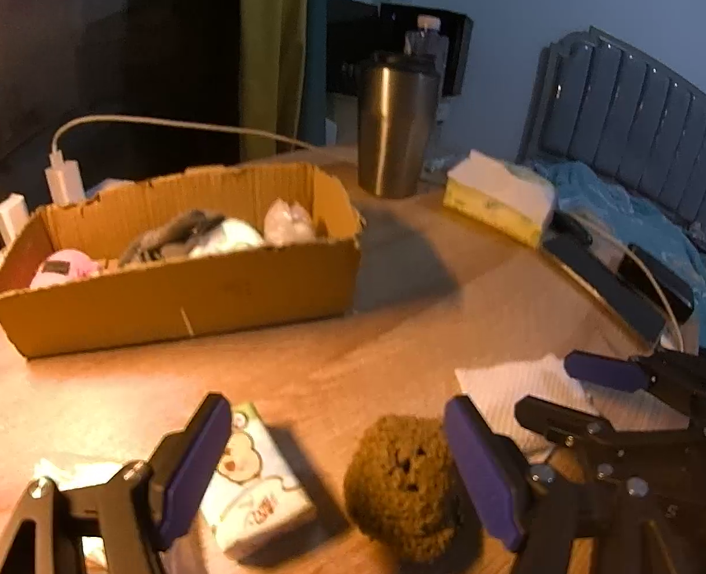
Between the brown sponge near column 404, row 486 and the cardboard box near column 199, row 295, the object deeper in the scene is the cardboard box.
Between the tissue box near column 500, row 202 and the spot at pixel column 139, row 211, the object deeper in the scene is the tissue box near column 500, row 202.
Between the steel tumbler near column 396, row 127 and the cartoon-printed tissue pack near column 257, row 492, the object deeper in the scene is the steel tumbler.
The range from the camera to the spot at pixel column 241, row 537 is 11 centimetres.
